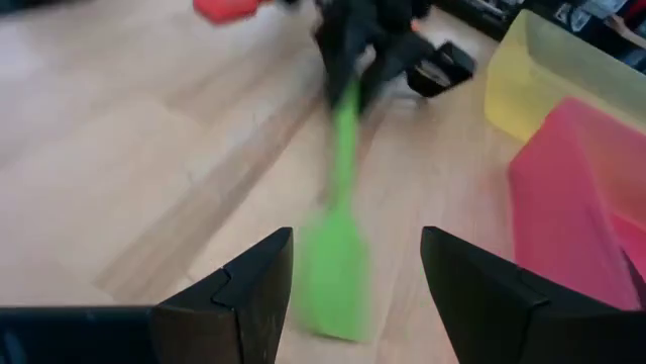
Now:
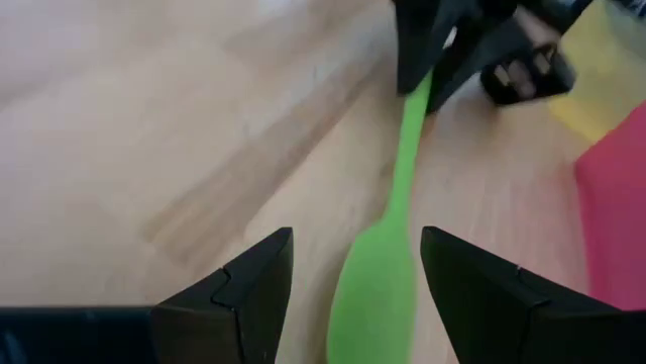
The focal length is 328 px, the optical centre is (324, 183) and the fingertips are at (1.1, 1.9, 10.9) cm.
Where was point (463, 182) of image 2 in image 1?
[401, 193]
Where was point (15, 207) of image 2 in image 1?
out of view
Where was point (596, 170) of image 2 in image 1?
[526, 168]
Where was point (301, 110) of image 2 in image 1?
[243, 150]
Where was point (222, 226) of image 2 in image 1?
[169, 267]
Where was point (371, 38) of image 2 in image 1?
[309, 75]
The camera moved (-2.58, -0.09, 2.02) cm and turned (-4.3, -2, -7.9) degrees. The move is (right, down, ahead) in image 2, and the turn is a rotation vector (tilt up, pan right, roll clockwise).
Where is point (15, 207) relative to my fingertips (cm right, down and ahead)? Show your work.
Match in image 1: out of view, so can't triangulate
Estimated depth ≈ 10.1 cm
Right of the camera = (x − centre x) × depth ÷ focal length = (15 − 324) × 10.1 ÷ 328 = -9.5 cm
Down from the camera = (y − centre y) × depth ÷ focal length = (207 − 183) × 10.1 ÷ 328 = 0.7 cm
From the fingertips = (right, down, depth) − fingertips = (-9.5, 0.7, 10.1) − (1.1, 1.9, 10.9) = (-10.6, -1.2, -0.8) cm
Between the fingers? no
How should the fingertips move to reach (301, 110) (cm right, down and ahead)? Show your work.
Match in image 1: (243, 150)
Lens distortion: small
With the camera's turn undone = (243, 150) rotated by (4.3, 2, 7.9) degrees = (261, 115)
Disparity in x = 261 − 301 = -40 px
Pixels from centre = 261 − 324 = -63 px
Depth = (focal length × move right − pixels from centre × move ahead) ÷ disparity = (328 × (-2.58) − (-63) × 2.02) ÷ (-40) = (-846.24 − (-127.26)) ÷ (-40) = -718.98 ÷ (-40) = 18.0 cm
Right of the camera = (x − centre x) × depth ÷ focal length = (301 − 324) × 18.0 ÷ 328 = -1.3 cm
Down from the camera = (y − centre y) × depth ÷ focal length = (110 − 183) × 18.0 ÷ 328 = -4.0 cm
From the fingertips = (right, down, depth) − fingertips = (-1.3, -4.0, 18.0) − (1.1, 1.9, 10.9) = (-2.4, -5.9, 7.1) cm
Between the fingers? no
